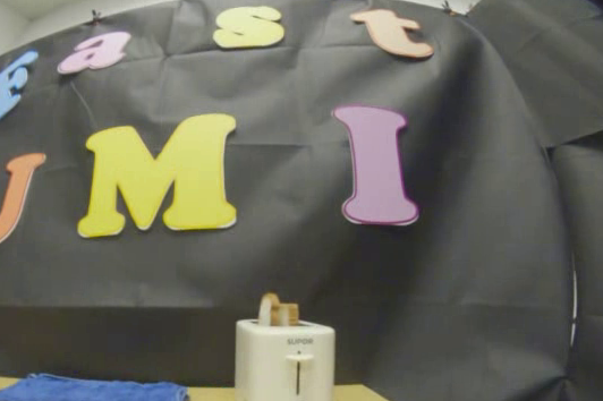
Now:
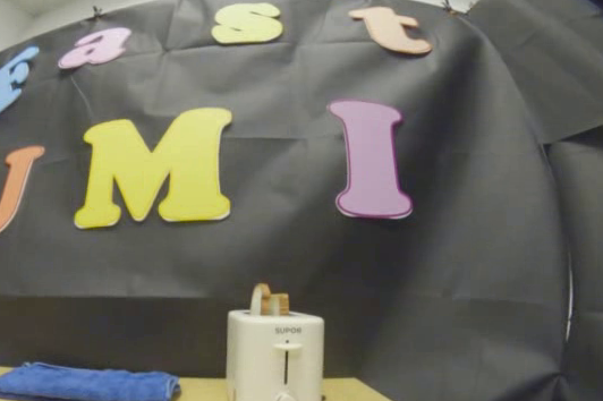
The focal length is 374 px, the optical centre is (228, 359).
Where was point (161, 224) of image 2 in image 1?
[166, 233]
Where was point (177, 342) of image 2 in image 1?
[184, 352]
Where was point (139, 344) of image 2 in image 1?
[146, 354]
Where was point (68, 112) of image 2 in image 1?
[69, 119]
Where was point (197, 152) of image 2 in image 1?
[202, 159]
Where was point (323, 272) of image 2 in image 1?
[330, 280]
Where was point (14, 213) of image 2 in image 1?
[16, 222]
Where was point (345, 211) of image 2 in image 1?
[351, 218]
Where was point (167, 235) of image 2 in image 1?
[172, 243]
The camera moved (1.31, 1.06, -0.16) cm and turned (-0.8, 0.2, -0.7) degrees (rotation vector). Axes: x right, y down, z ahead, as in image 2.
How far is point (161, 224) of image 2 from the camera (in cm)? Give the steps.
In image 1: (166, 233)
Lens distortion: too large to triangulate
Depth ~ 73.5 cm
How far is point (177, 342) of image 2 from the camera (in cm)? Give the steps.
In image 1: (184, 352)
Lens distortion: small
With the camera's turn undone = (184, 352) rotated by (0.8, -0.2, 0.7) degrees = (183, 346)
Parallax in x = 183 - 177 = 6 px, too small to triangulate
Depth ~ 79.1 cm
